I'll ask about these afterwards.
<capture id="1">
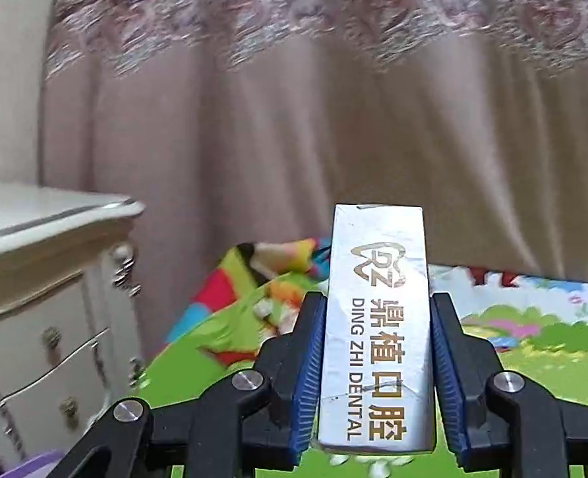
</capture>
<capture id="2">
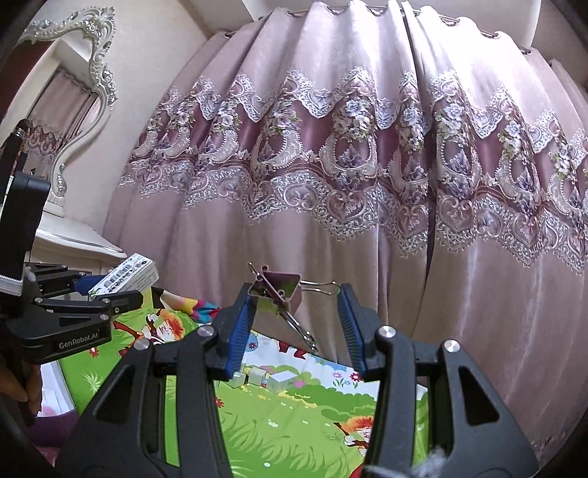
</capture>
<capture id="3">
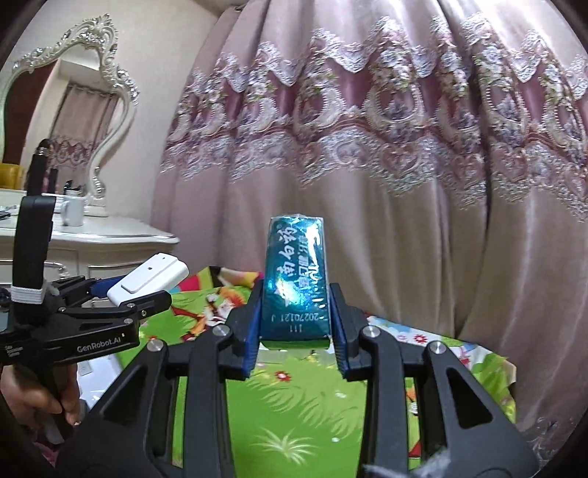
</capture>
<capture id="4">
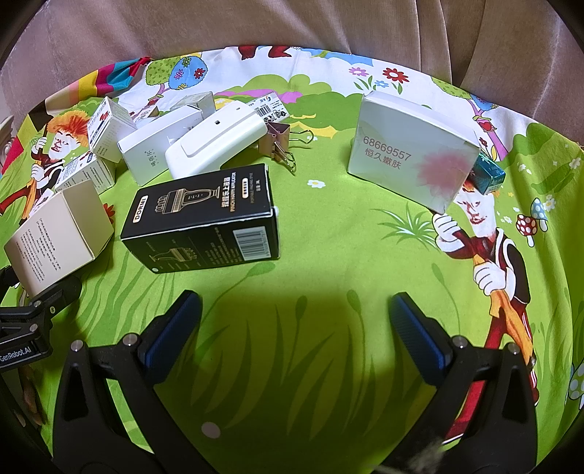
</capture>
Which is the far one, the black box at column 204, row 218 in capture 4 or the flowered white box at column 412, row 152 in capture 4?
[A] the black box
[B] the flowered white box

B

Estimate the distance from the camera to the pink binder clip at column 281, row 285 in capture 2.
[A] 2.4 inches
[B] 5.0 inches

B

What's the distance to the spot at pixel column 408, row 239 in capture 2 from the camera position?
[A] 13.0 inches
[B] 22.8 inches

B

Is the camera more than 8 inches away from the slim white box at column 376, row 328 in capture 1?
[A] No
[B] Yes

A

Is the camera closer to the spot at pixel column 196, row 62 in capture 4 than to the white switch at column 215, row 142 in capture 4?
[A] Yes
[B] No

B

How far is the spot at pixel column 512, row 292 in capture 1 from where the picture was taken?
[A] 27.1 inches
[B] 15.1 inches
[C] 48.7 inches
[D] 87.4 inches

A

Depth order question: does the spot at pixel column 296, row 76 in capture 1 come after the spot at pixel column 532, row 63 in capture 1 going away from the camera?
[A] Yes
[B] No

A

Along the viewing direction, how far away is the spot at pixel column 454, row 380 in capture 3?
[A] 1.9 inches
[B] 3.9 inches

A

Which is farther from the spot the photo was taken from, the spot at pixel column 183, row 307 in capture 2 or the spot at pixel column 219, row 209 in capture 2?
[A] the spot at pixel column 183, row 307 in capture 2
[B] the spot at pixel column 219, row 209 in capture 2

B

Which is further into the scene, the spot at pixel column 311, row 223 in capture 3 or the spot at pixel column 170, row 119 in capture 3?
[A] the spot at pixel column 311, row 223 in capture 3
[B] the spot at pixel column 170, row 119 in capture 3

B

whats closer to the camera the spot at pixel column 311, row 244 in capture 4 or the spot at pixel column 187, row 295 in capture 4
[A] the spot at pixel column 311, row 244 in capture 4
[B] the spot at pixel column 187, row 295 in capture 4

B

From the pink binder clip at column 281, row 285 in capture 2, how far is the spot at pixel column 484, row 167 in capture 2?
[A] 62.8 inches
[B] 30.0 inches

B

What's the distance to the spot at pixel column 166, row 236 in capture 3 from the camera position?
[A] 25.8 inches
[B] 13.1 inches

A

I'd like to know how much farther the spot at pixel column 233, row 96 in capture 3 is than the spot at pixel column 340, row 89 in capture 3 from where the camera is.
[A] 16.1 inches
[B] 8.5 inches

B

